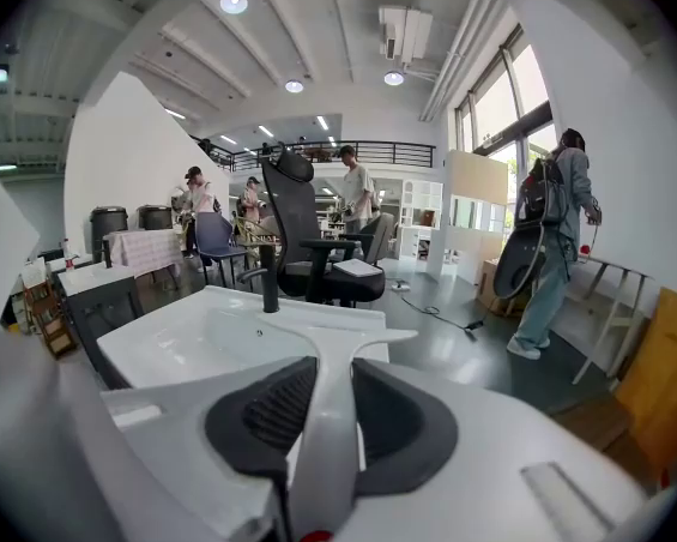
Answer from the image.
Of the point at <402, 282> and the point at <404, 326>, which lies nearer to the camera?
the point at <404, 326>
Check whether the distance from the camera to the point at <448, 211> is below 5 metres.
yes
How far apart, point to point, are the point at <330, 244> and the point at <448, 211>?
2.40 metres
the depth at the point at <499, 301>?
1.51 metres
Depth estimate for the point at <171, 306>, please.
0.42 metres
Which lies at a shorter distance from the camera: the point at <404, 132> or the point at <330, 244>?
the point at <330, 244>
